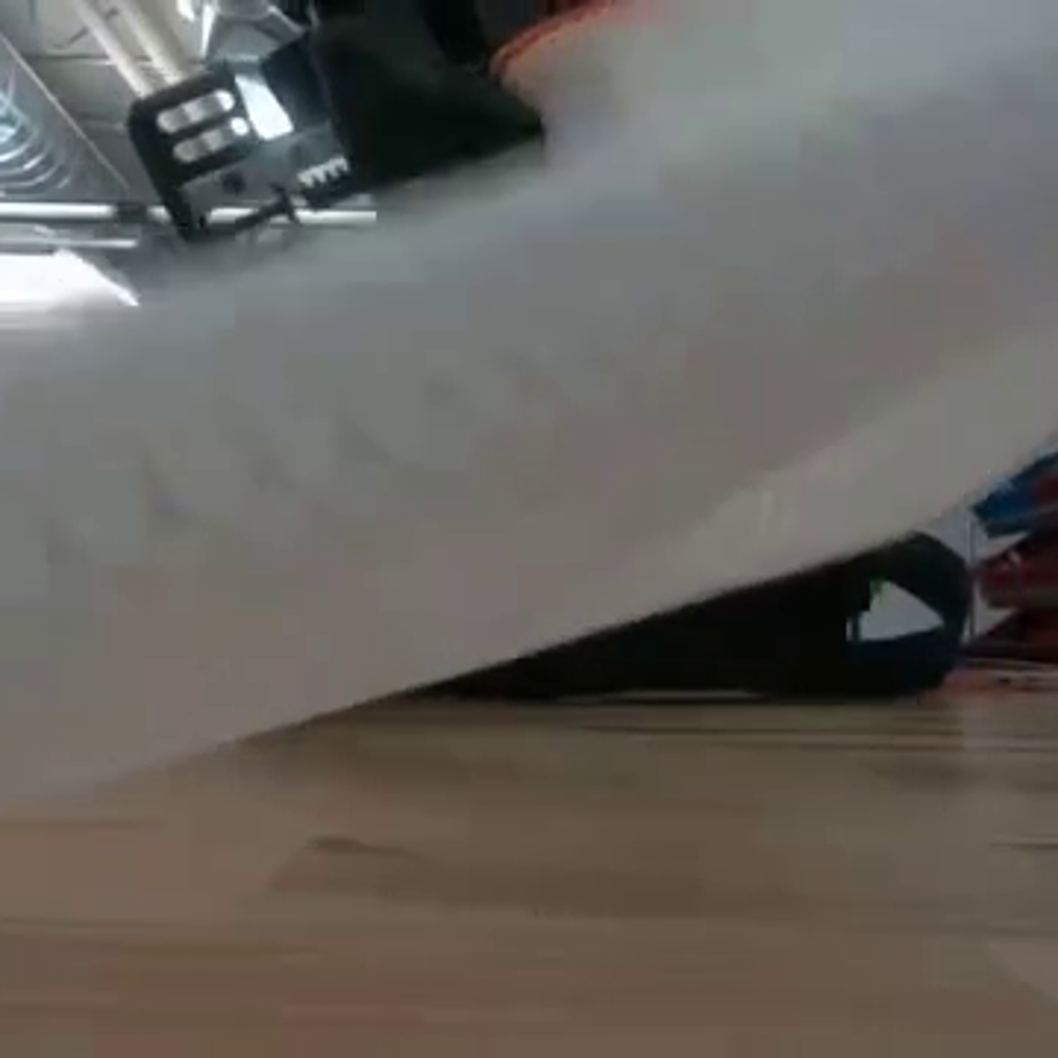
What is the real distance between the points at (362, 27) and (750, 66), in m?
0.121
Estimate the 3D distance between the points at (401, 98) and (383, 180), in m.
0.022
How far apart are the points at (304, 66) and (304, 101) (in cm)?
1.3
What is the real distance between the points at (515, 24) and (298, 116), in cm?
16.8
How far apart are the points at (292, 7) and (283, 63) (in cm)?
4.0
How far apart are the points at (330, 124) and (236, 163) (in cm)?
2.9
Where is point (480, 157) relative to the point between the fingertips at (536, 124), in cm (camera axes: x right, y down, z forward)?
-1.3, -0.1, 2.1
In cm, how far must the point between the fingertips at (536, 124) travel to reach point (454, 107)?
2.8
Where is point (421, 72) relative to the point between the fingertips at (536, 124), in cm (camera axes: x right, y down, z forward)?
-2.8, -2.4, 2.6
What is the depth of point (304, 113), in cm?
38.2
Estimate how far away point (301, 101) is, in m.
0.380
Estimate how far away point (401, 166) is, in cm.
27.1
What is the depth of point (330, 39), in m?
0.250
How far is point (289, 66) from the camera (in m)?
0.372
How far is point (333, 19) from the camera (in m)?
0.250
